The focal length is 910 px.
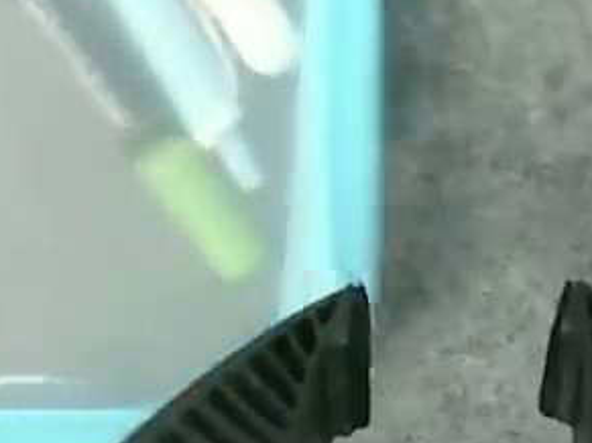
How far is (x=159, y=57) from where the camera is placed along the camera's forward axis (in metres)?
0.19

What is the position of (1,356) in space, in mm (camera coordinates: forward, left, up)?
(196, 57, -26)

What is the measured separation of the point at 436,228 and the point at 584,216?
3.1cm

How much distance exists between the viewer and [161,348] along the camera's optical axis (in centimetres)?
19.3

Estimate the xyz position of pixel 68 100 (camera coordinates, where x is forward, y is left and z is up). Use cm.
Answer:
(19.4, 4.5, 2.5)

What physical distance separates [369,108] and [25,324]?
0.264ft

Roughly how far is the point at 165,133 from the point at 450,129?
0.189 feet

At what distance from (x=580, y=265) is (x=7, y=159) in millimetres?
117

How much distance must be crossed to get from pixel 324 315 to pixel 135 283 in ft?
0.25

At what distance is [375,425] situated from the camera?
188mm

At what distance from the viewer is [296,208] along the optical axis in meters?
0.19

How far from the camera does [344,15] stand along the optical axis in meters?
0.18

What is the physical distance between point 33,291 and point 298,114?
6.3cm

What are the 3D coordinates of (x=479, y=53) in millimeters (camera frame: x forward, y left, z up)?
(184, -37, 35)

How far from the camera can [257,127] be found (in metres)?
0.19

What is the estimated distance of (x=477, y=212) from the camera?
18.5 cm

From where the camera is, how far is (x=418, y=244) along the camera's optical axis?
7.34 inches

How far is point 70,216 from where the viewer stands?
0.637 feet
